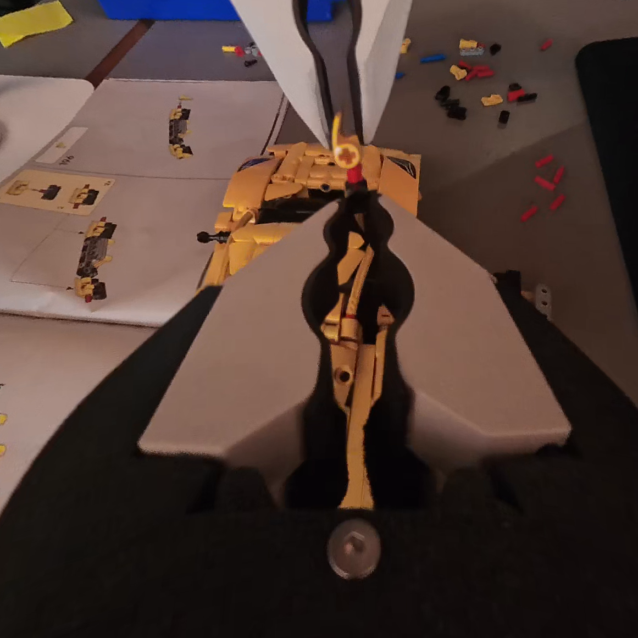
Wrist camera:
**Depth to pixel (288, 146), please.**
Roughly 12.0 inches

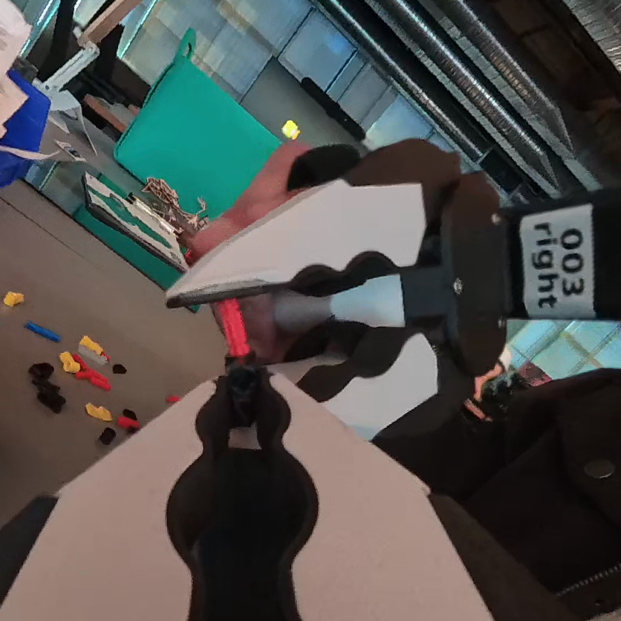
**Depth to pixel (118, 255), please.**
Roughly 29.1 inches

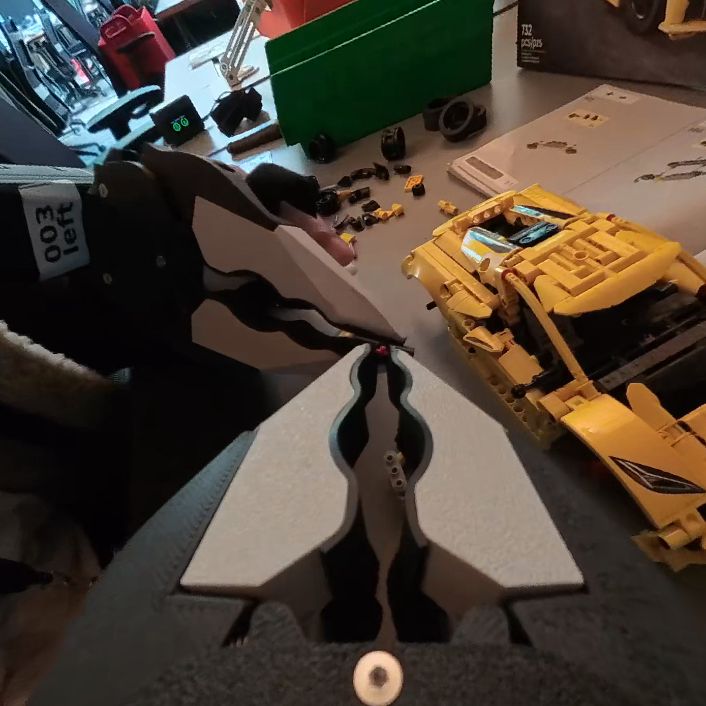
**Depth to pixel (41, 47), please.**
Roughly 180.7 inches

